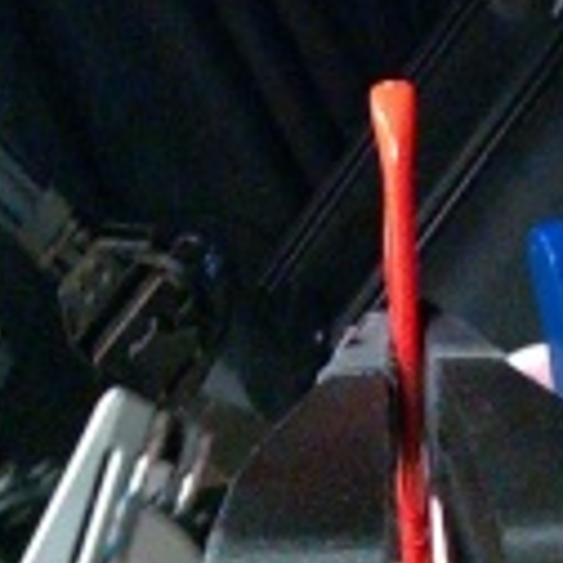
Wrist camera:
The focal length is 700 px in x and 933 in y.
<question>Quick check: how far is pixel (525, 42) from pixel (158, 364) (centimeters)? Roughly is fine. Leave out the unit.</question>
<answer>39</answer>
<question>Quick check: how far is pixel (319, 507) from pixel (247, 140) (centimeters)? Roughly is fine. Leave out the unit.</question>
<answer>68</answer>
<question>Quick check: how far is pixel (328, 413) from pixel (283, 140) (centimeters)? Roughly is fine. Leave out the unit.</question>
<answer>66</answer>
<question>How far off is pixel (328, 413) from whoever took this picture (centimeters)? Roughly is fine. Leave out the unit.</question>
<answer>10</answer>
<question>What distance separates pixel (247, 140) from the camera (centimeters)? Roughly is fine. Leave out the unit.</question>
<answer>75</answer>
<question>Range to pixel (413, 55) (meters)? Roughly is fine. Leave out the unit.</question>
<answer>0.72</answer>
